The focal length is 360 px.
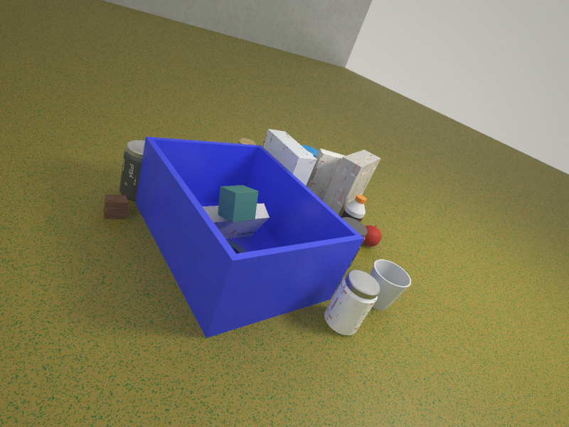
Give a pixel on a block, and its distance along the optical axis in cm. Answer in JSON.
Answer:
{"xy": [115, 206], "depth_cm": 74.3}

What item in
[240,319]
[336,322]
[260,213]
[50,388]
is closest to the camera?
[50,388]

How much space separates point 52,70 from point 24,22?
2.359 feet

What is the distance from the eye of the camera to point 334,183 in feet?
3.33

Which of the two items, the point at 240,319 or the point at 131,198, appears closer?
the point at 240,319

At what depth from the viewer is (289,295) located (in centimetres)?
66.4

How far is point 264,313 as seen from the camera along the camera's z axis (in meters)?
0.65

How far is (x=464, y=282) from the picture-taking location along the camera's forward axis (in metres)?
1.05

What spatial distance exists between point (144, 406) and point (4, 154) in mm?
697

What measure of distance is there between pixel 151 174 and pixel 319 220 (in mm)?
368

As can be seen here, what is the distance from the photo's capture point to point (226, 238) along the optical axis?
2.697ft

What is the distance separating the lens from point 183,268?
64.0cm

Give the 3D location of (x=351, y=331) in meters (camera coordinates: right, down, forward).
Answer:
(0.129, 0.230, 0.691)

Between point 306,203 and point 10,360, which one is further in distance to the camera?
point 306,203

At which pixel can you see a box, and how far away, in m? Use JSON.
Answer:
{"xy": [351, 179], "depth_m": 0.985}

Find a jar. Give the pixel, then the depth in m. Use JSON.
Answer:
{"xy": [352, 302], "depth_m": 0.655}

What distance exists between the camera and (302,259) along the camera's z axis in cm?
61.3

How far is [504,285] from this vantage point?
1125 mm

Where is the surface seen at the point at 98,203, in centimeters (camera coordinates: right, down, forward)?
(-41.2, -2.3, 78.6)

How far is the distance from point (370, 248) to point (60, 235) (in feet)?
2.51
